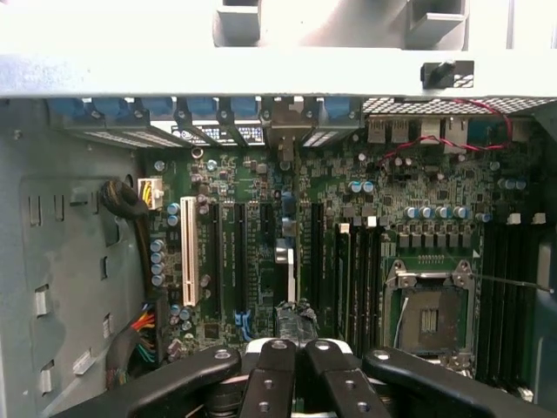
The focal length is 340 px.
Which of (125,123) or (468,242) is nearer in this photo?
(125,123)

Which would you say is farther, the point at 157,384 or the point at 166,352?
the point at 166,352

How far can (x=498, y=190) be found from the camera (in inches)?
10.91

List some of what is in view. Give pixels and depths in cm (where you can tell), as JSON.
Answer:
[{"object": "gpu", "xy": [295, 318]}, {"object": "bare metal-framed processor socket", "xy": [426, 318], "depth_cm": 28.4}, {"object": "green motherboard", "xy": [418, 192], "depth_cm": 27.6}]

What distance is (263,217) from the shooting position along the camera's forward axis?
273 millimetres

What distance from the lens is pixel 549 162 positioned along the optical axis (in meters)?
0.268

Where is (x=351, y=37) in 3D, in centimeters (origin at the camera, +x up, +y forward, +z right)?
(14.4, 28.0, 6.0)

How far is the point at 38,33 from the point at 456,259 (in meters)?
0.385

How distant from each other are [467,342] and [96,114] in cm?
31.8

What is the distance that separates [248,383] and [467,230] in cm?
25.6

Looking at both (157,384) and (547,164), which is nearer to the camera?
(157,384)

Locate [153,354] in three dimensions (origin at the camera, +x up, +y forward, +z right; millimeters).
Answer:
(-107, 258, -94)

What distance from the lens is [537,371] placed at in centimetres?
28.5

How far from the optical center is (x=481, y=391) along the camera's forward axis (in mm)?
82

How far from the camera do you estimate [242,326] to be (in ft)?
0.912

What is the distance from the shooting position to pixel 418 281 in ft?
0.920

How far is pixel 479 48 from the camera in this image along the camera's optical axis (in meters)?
0.285

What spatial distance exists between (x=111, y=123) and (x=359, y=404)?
155 mm
